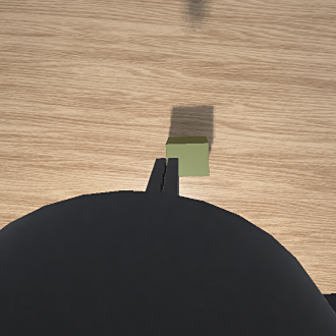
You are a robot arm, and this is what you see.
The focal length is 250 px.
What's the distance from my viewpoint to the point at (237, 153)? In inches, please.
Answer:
roughly 11.3 inches
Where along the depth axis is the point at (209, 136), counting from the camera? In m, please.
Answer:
roughly 0.283 metres
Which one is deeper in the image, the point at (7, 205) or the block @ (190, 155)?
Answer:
the point at (7, 205)
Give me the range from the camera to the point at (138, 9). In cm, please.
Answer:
roughly 24.8 centimetres
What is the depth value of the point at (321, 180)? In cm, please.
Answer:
roughly 28.8 centimetres
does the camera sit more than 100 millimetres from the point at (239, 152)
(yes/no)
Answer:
yes
